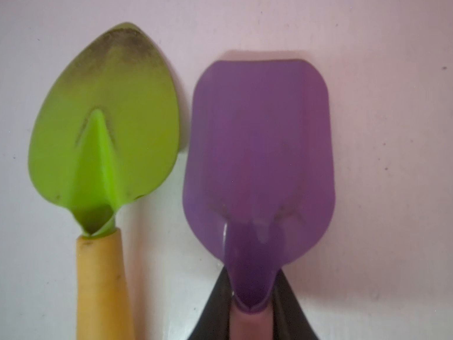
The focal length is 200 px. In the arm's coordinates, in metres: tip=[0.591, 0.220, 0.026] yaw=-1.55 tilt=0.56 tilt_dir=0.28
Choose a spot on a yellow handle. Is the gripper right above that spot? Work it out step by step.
Yellow handle: pixel (104, 318)
Where the gripper would land: (251, 276)
Error right in the image ~ -0.067 m
Error up in the image ~ -0.018 m
Image right, in the arm's axes = (cos(yaw), sin(yaw)) = (cos(-1.55), sin(-1.55)) = (0.021, -1.000)
Image up, in the arm's axes = (-sin(yaw), cos(yaw)) = (1.000, 0.021)
Move = error right * image right + error up * image up = -0.067 * (0.021, -1.000) + (-0.018) * (1.000, 0.021) = (-0.019, 0.067) m
Goal = tip + move = (0.591, 0.220) + (-0.019, 0.067) = (0.572, 0.287) m
Distance to move = sqrt((-0.019)**2 + 0.067**2) = 0.070 m
Lined up (within 0.02 m)? 0.070 >= 0.02, so no
